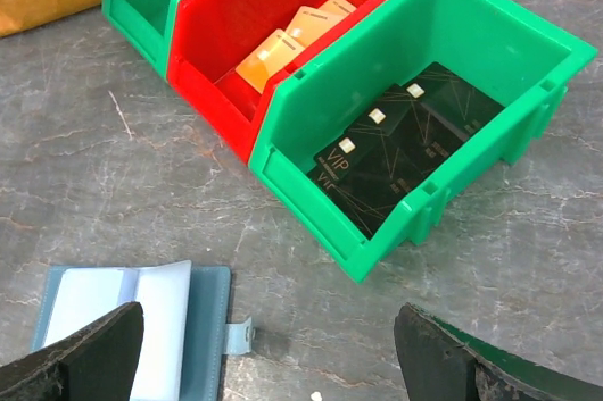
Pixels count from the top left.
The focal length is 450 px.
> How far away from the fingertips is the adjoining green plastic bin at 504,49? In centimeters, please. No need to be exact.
25 cm
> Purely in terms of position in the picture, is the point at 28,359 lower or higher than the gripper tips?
lower
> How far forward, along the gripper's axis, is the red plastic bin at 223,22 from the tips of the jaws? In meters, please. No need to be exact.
0.30 m
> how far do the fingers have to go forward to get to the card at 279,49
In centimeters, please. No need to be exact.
31 cm
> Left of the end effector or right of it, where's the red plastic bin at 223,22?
left
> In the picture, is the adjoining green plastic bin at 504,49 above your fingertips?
yes
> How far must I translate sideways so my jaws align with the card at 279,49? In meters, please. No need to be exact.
0.01 m to the right
